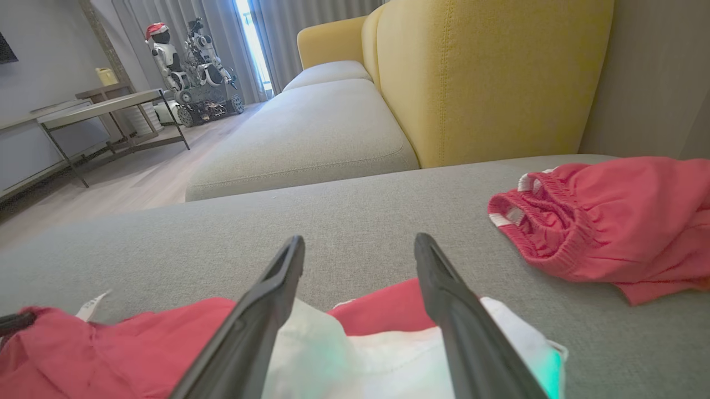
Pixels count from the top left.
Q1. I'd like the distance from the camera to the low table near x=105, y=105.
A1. Around 1.701 m

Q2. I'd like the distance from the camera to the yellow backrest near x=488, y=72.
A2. Around 0.454 m

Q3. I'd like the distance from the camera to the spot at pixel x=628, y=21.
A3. Around 0.400 m

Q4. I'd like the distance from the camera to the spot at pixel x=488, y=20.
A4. Around 0.416 m

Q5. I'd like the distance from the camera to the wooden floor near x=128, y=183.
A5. Around 1.746 m

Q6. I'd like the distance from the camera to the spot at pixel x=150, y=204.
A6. Around 1.413 m

